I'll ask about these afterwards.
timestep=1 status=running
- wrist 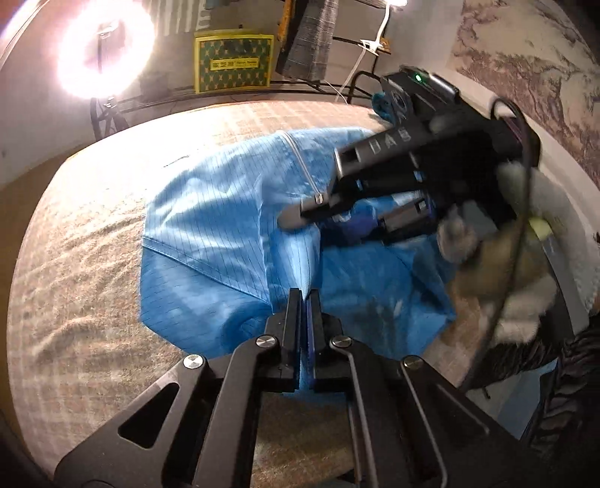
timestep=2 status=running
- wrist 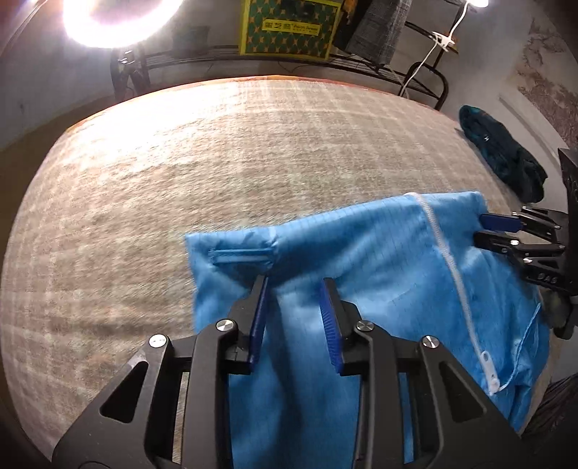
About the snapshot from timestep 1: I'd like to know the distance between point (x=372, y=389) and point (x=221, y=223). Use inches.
6.5
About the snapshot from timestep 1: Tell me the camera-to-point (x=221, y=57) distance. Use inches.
28.0
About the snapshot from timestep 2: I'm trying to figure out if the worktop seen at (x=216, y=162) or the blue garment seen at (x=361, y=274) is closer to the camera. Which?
blue garment
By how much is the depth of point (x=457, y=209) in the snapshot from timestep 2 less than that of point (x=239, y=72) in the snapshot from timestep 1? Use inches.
24.9
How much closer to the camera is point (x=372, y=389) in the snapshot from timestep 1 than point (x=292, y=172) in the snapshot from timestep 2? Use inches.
5.6
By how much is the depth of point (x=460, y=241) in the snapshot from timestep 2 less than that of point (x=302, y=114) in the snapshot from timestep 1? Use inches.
13.7
